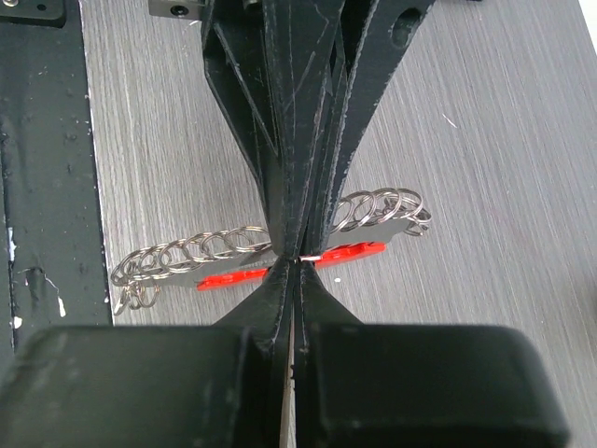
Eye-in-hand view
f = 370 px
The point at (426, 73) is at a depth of 43.0 centimeters.
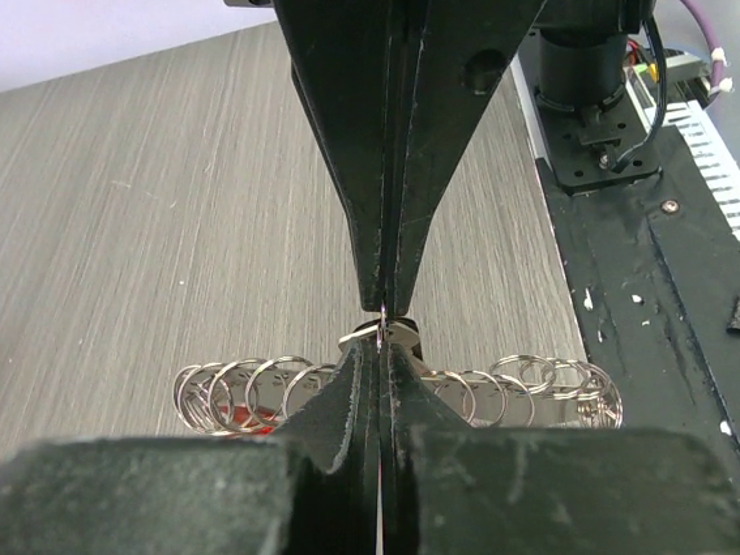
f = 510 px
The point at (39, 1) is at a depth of 65.3 centimeters.
